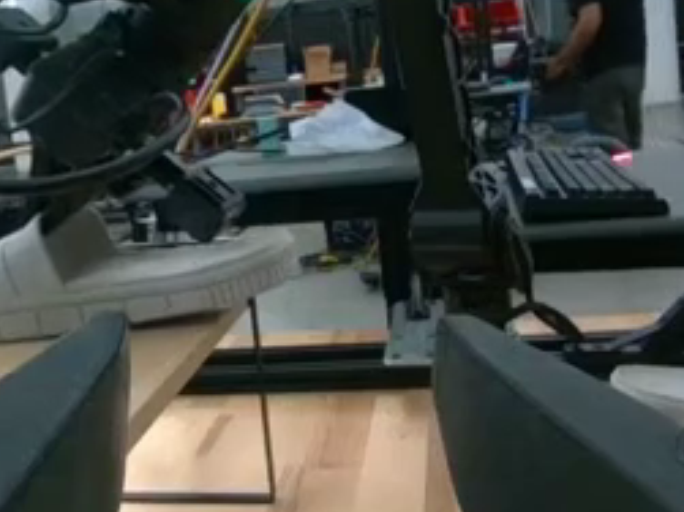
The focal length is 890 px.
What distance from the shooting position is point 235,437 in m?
0.833

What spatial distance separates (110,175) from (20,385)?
14.03 inches

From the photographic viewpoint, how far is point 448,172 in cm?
70.2

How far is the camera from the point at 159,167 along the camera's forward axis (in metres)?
0.452

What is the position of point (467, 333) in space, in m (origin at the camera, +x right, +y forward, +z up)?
(0.013, 0.103, -0.009)

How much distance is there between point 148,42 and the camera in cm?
42.7

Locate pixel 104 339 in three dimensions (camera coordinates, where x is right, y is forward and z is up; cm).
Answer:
(-2.6, 9.5, -0.9)

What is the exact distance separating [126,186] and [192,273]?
70mm

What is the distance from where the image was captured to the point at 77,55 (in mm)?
415

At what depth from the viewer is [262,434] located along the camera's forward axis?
835 millimetres

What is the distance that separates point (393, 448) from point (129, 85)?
0.459 m

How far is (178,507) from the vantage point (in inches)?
27.82

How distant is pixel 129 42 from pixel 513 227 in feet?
1.358

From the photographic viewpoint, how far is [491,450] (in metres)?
0.093

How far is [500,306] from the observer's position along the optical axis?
0.745 meters

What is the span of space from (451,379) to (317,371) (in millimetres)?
868

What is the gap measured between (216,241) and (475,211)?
293 mm

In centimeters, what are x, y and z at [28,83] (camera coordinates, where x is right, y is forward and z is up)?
(-15.4, 41.3, 8.5)
